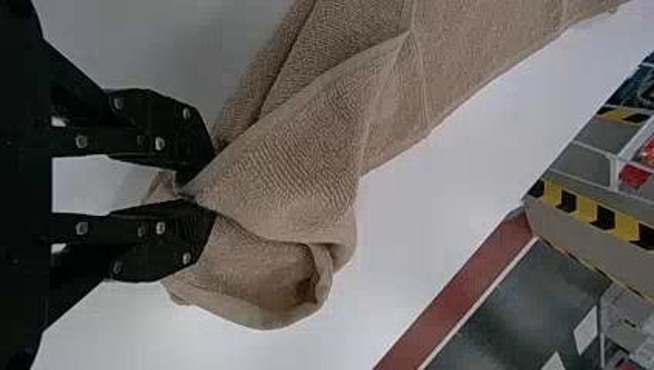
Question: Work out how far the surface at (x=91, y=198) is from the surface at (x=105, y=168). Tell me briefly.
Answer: From the surface at (x=91, y=198) to the surface at (x=105, y=168) it is 22 mm.

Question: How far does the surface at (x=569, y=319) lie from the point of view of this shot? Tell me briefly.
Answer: In this image, the depth of the surface at (x=569, y=319) is roughly 4739 mm.

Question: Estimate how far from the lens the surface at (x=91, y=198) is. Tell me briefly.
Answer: The camera is separated from the surface at (x=91, y=198) by 215 mm.

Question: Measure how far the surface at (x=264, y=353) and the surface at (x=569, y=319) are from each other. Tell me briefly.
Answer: Going straight from the surface at (x=264, y=353) to the surface at (x=569, y=319) covers 5878 mm.

